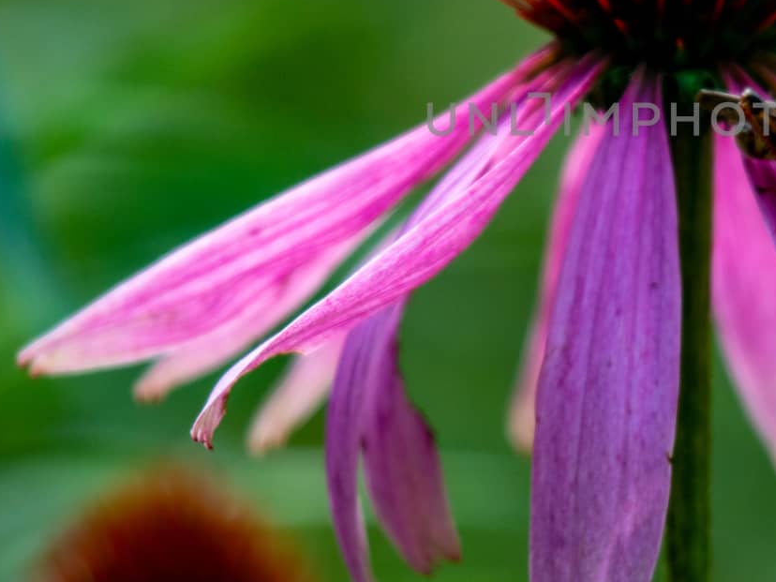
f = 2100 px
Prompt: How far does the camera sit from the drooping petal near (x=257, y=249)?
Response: Around 18.9 cm

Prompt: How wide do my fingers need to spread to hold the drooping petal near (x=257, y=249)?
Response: Around 0.9 cm

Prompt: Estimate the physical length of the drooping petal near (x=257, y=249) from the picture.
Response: Around 5.4 cm

